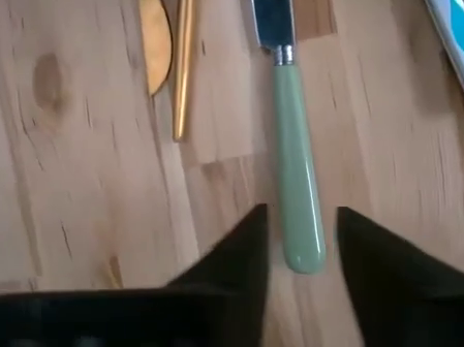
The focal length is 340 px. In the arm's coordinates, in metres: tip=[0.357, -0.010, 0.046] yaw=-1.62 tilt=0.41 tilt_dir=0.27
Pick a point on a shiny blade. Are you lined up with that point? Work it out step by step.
Shiny blade: pixel (276, 31)
Going straight down, the gripper lands at: (315, 204)
Offset right in the image ≈ -0.018 m
Offset up in the image ≈ 0.081 m
Image right, in the arm's axes = (cos(yaw), sin(yaw)) = (cos(-1.62), sin(-1.62)) = (-0.049, -0.999)
Image up, in the arm's axes = (-sin(yaw), cos(yaw)) = (0.999, -0.049)
Move = offset right · image right + offset up · image up = -0.018 · (-0.049, -0.999) + 0.081 · (0.999, -0.049) = (0.082, 0.014) m
Goal = tip + move = (0.357, -0.010) + (0.082, 0.014) = (0.439, 0.004) m
Length of the move = √(0.082² + 0.014²) = 0.083 m
Lined up (within 0.02 m)? 0.083 ≥ 0.02, so no
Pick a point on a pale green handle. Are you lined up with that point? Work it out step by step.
Pale green handle: pixel (299, 196)
Going straight down, the gripper lands at: (315, 204)
Offset right in the image ≈ -0.008 m
Offset up in the image ≈ 0.004 m
Image right, in the arm's axes = (cos(yaw), sin(yaw)) = (cos(-1.62), sin(-1.62)) = (-0.049, -0.999)
Image up, in the arm's axes = (-sin(yaw), cos(yaw)) = (0.999, -0.049)
Move = offset right · image right + offset up · image up = -0.008 · (-0.049, -0.999) + 0.004 · (0.999, -0.049) = (0.004, 0.008) m
Goal = tip + move = (0.357, -0.010) + (0.004, 0.008) = (0.361, -0.002) m
Length of the move = √(0.004² + 0.008²) = 0.009 m
Lined up (within 0.02 m)? 0.009 < 0.02, so yes
